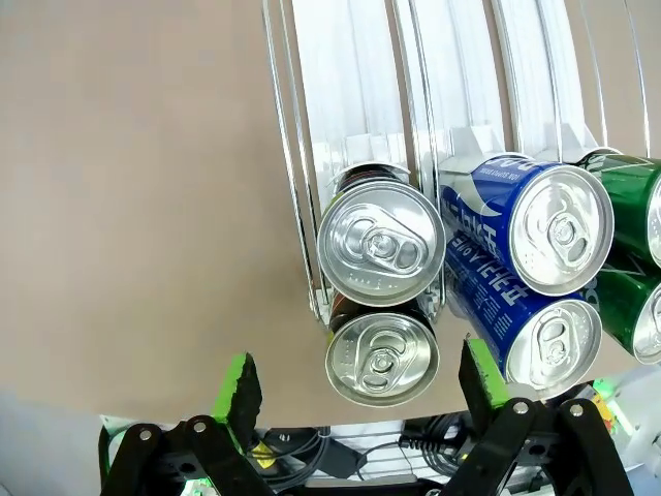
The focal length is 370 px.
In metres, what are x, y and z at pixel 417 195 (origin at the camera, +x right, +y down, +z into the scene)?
(0.031, -0.027, 0.141)

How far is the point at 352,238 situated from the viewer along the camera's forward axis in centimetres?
14.6

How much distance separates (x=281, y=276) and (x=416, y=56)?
194 mm

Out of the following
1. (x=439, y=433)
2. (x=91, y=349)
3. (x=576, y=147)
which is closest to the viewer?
(x=576, y=147)

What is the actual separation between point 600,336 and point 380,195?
12.2 cm

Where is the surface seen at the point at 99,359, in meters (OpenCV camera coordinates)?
(-0.248, 0.098, 0.326)

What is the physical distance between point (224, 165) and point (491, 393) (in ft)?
0.77

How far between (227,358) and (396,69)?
272 mm

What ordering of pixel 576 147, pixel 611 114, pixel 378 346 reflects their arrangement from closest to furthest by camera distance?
pixel 378 346, pixel 576 147, pixel 611 114

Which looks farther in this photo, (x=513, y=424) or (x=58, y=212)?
(x=58, y=212)

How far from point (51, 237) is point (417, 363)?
0.34 m

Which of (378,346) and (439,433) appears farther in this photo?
(439,433)

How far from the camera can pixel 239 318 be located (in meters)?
0.30

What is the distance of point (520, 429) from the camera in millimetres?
93

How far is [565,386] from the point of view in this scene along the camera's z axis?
5.92 inches

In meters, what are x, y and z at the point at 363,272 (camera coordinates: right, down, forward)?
(0.010, 0.003, 0.151)

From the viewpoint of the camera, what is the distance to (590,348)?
0.14m

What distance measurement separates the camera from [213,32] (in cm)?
23.2

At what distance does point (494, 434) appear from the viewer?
0.09 meters

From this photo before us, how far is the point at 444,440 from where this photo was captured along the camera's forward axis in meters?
0.48

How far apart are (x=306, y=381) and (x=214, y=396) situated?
3.70 inches

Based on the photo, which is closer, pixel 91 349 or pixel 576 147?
pixel 576 147

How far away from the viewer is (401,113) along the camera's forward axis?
9.60 inches
